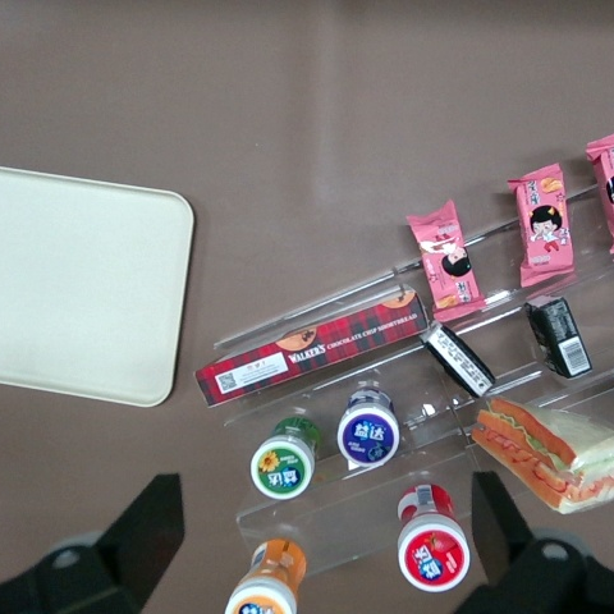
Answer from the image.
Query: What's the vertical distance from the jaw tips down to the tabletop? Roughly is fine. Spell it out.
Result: Forty-four centimetres
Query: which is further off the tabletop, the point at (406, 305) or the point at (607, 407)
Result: The point at (406, 305)
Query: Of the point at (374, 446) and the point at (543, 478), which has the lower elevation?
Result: The point at (374, 446)
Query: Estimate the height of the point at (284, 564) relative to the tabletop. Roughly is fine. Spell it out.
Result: Eighteen centimetres
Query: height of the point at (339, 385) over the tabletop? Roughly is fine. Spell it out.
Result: Two centimetres
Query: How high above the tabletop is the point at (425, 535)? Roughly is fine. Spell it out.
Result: Twenty-three centimetres
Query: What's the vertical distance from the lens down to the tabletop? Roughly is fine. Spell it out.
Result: Fifty-nine centimetres
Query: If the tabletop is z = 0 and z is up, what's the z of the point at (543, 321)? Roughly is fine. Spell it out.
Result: Fourteen centimetres
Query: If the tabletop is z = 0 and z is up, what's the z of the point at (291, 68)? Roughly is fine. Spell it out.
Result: Zero centimetres
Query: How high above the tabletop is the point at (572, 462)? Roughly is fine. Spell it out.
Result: Twenty-six centimetres
